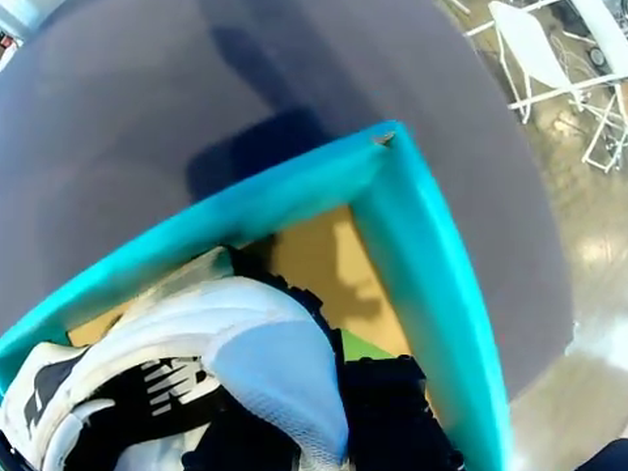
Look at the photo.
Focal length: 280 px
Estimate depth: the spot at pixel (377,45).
The depth of the spot at pixel (377,45) is 0.235 meters.
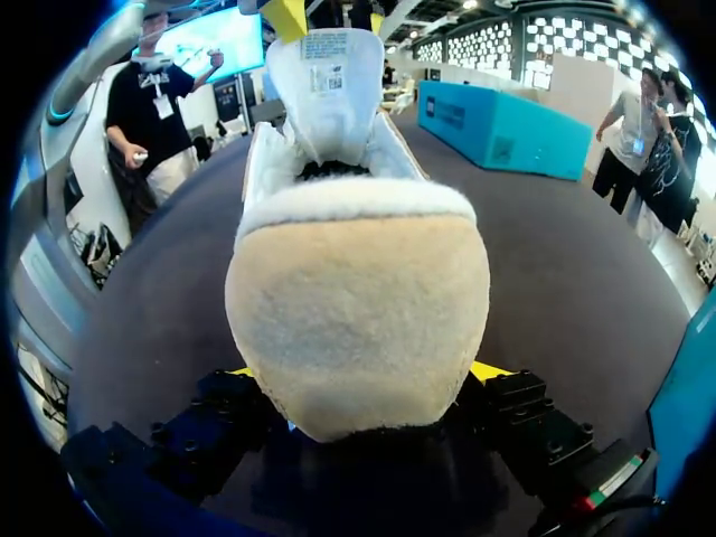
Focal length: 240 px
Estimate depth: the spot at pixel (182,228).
The depth of the spot at pixel (182,228) is 0.255 meters.
